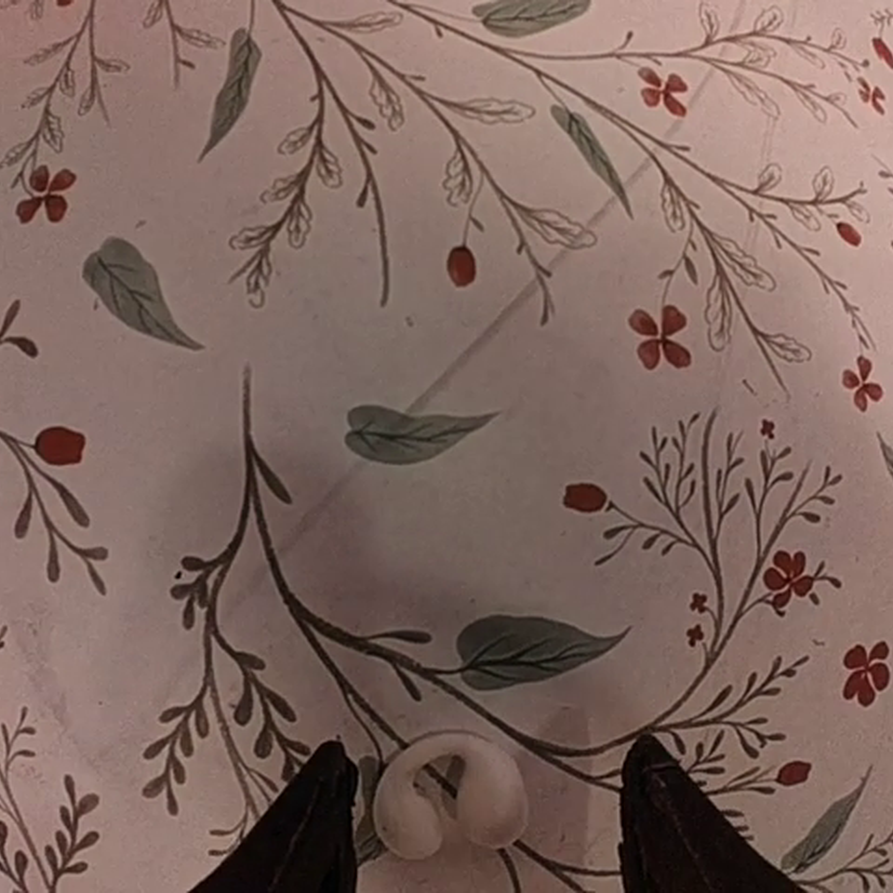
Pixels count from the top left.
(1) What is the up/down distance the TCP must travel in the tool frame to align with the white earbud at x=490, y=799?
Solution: Down: 20 millimetres
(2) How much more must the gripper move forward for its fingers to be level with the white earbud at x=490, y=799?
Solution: About 7 millimetres
